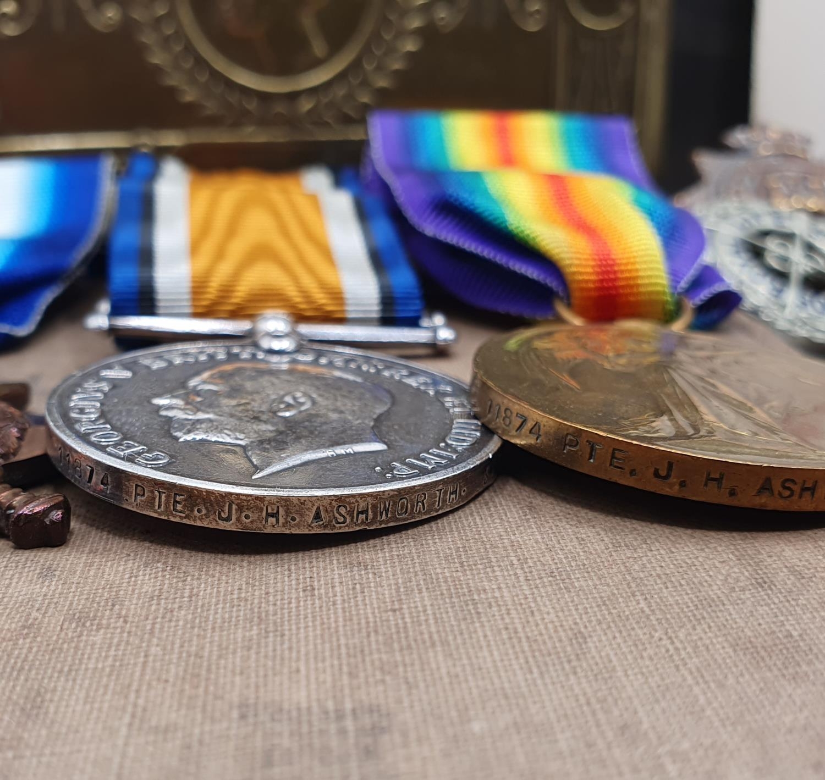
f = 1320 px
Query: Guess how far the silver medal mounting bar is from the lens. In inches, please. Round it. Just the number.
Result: 5
